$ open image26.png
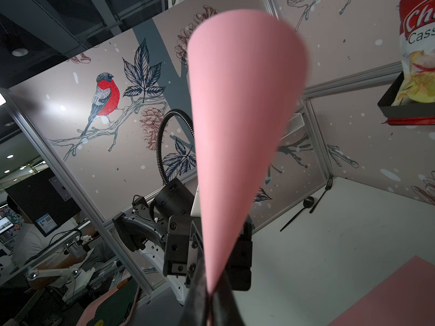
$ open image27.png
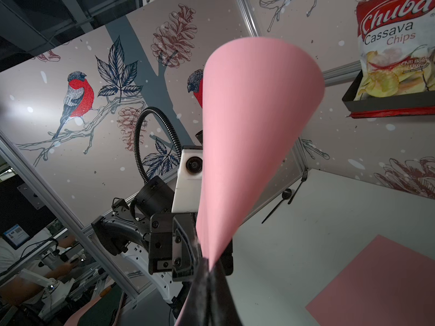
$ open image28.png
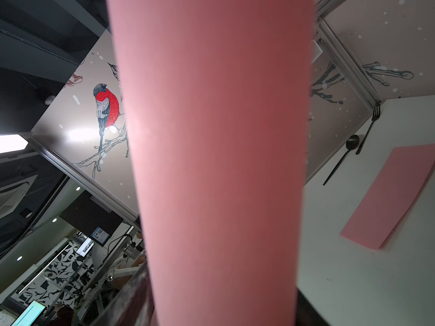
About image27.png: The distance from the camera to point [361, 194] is 71 cm.
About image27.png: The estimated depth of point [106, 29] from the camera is 63 cm.
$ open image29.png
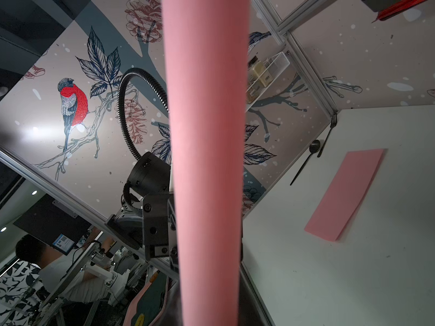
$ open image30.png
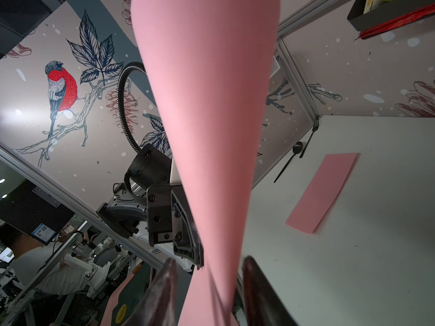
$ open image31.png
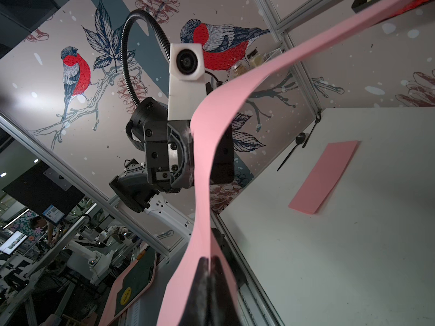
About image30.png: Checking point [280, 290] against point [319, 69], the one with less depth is point [280, 290].
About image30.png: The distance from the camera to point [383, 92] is 65 cm.
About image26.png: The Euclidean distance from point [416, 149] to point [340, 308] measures 51 cm.
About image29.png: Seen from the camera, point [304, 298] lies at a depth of 45 cm.
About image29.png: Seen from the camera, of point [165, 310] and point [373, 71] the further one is point [373, 71].
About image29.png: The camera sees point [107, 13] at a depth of 60 cm.
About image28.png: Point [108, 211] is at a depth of 88 cm.
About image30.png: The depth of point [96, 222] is 71 cm.
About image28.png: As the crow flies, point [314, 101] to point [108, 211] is 105 cm.
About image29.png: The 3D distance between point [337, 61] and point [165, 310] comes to 89 cm.
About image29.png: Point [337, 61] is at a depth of 71 cm.
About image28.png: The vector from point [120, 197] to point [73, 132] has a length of 30 cm.
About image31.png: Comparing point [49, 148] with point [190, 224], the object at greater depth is point [49, 148].
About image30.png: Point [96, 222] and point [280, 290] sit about 69 cm from each other.
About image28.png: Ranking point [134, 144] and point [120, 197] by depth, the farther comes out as point [120, 197].
